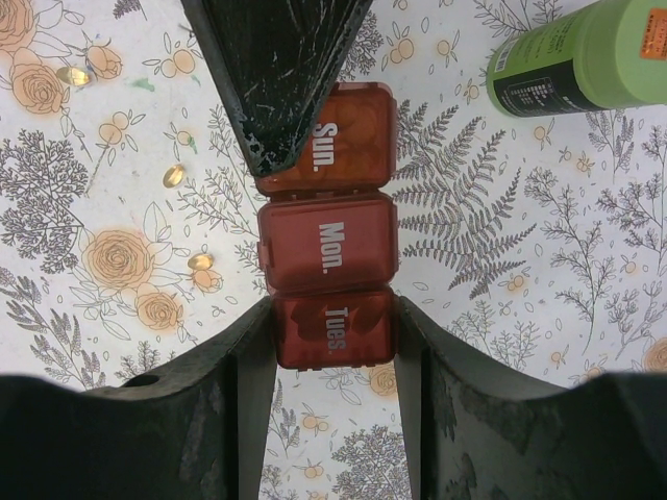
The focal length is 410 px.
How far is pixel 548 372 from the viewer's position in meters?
0.33

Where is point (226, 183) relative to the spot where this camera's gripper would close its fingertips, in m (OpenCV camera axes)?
(-0.068, -0.064, 0.107)

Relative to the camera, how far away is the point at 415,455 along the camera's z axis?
103 millimetres

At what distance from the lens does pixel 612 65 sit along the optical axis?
16.6 cm

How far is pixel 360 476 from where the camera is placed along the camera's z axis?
332 millimetres

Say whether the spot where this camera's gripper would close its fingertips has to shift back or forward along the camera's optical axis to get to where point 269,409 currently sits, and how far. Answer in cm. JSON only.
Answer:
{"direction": "back", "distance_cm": 2.3}

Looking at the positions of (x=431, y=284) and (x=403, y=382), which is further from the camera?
(x=431, y=284)

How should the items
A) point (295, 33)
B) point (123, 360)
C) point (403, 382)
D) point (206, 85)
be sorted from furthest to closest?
point (123, 360)
point (206, 85)
point (403, 382)
point (295, 33)

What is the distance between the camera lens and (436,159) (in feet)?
0.89

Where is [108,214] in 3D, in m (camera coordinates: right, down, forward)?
(-0.142, -0.025, 0.251)

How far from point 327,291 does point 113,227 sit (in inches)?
7.54

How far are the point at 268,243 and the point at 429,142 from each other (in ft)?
0.61

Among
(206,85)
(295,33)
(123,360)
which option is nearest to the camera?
(295,33)

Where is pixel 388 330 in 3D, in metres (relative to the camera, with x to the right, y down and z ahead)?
(0.016, 0.024, 0.128)

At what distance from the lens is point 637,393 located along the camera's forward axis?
0.108 feet

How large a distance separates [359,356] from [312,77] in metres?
0.08

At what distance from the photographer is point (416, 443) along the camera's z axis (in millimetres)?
103

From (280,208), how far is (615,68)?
15.3 cm

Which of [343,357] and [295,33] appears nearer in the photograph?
[295,33]

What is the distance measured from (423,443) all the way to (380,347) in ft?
0.13

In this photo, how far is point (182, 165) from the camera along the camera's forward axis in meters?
0.25

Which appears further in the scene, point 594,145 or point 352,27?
point 594,145

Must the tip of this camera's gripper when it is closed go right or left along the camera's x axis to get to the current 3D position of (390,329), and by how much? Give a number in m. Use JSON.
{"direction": "right", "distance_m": 0.018}

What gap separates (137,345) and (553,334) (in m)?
0.31

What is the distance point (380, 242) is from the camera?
0.12 m

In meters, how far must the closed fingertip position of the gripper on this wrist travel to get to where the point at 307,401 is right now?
0.18

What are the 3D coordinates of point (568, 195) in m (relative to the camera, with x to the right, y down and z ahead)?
(0.166, -0.042, 0.291)
